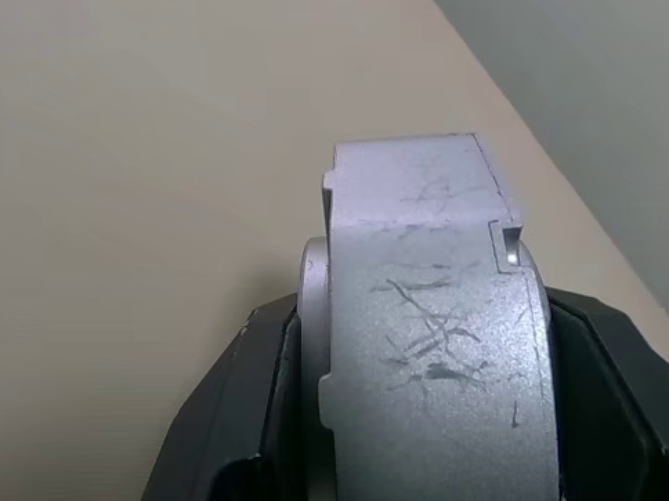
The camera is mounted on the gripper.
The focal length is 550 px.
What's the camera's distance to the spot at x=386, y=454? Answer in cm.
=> About 7.1 cm.
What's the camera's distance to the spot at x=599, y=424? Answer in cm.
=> About 7.0 cm.
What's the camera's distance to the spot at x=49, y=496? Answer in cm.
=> About 8.1 cm.
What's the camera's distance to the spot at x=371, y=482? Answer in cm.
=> About 7.1 cm.
